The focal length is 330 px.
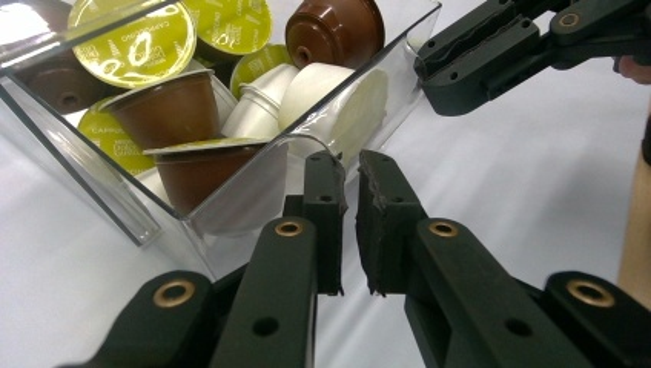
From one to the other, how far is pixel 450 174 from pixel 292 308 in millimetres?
195

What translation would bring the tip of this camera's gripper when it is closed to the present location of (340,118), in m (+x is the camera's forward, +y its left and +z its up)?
(0.007, 0.000, 0.018)

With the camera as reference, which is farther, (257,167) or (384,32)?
(384,32)

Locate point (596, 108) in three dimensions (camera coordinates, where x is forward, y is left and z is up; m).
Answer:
(0.275, -0.226, 0.064)

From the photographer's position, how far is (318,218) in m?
0.076

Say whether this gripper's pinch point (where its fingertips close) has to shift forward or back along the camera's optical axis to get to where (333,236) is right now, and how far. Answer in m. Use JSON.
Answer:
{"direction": "back", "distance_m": 0.029}

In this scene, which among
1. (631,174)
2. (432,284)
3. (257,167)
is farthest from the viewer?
(631,174)

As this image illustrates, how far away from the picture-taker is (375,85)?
123 mm

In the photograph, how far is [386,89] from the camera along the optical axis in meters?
0.131

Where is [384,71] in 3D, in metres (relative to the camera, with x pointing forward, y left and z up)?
(0.124, -0.022, 0.042)

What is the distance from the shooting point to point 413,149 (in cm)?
23.5

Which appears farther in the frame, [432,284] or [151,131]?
[151,131]

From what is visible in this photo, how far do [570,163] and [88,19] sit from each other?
299mm

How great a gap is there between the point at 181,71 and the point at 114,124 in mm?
38

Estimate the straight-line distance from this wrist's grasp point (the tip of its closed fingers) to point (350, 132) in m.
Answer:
0.023

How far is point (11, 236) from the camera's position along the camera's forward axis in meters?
0.179

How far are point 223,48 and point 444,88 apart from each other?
4.46 inches

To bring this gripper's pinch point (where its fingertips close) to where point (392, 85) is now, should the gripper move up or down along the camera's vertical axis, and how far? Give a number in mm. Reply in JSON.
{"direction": "up", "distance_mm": 35}

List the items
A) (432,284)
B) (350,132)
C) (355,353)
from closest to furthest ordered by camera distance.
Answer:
(432,284) < (350,132) < (355,353)

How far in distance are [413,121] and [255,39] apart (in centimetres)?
13.2

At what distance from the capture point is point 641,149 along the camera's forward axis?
9.89 inches

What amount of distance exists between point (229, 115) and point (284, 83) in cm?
3.2

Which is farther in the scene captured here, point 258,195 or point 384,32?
point 384,32

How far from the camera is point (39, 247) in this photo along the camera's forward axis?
0.176 m

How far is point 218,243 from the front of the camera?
90 millimetres

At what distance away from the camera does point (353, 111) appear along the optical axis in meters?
0.120

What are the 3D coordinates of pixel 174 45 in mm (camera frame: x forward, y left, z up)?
(150, 68, 63)
